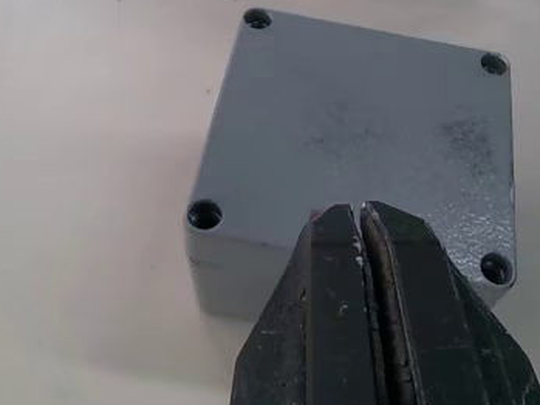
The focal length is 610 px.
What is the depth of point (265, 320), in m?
0.071
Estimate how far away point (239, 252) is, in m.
0.129
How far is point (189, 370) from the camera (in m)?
0.158
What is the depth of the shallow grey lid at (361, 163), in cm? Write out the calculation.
Real size: about 7.2 cm
Edges: (200, 163), (512, 163)
Apparent size = 512 - 200 = 312 px
Distance = focal length * real size / apparent size = 610 * 7.2 / 312 = 14.1 cm
